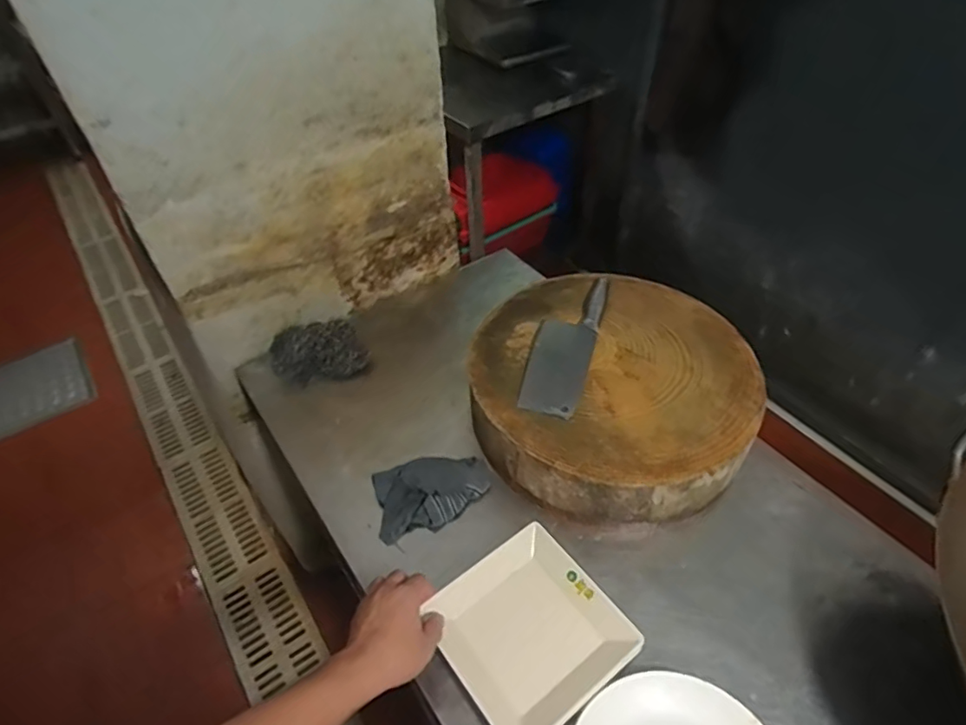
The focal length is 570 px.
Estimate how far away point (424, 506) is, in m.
0.81
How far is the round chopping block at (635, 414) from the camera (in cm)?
86.2
